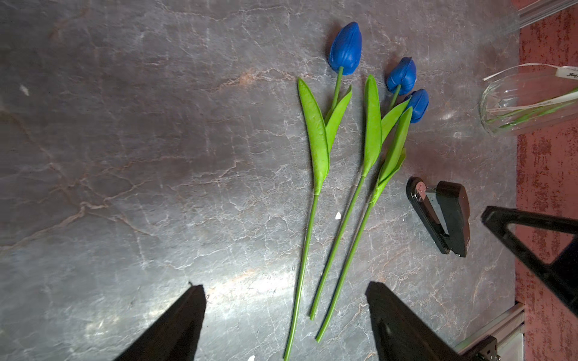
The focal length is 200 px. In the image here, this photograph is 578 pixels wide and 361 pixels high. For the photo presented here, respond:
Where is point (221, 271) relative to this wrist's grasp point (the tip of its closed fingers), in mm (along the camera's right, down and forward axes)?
(-56, 25, 81)

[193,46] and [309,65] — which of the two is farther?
[309,65]

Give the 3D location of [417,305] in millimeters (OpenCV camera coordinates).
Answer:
(203, 184, 314)

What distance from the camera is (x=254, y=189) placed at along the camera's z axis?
0.625 ft

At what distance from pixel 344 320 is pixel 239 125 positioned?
9.50 inches

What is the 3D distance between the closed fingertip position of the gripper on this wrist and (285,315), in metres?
0.14

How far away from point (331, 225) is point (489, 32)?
56.3 centimetres

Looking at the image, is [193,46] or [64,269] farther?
[193,46]

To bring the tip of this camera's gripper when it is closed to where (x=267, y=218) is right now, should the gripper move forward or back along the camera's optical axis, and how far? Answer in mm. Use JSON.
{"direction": "forward", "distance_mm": 101}

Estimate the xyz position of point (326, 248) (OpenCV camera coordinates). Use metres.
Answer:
(0.045, 0.073, 0.231)

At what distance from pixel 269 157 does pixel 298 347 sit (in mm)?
189

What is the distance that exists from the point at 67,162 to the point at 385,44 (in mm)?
356

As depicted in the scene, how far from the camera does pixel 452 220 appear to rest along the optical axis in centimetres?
28.4

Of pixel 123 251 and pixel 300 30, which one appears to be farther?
pixel 300 30

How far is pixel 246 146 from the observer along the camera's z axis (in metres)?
0.19

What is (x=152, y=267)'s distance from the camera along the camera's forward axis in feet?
0.50

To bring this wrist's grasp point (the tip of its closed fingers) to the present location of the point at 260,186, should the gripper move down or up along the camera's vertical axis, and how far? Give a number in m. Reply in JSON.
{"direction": "up", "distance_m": 0.044}

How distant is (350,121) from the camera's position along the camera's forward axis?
25.0cm

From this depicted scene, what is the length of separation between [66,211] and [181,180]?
0.07 meters

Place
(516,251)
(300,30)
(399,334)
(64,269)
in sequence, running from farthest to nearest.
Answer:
1. (300,30)
2. (516,251)
3. (64,269)
4. (399,334)

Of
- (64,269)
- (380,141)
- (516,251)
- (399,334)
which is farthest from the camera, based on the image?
(380,141)

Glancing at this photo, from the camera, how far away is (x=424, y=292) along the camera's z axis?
0.32m

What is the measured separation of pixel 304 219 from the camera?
8.55 inches

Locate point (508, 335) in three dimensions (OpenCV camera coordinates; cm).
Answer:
(53.2, 35.1, 48.5)

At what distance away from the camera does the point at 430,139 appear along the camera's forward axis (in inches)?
13.10

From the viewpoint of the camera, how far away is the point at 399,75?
0.846ft

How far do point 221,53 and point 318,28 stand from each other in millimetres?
119
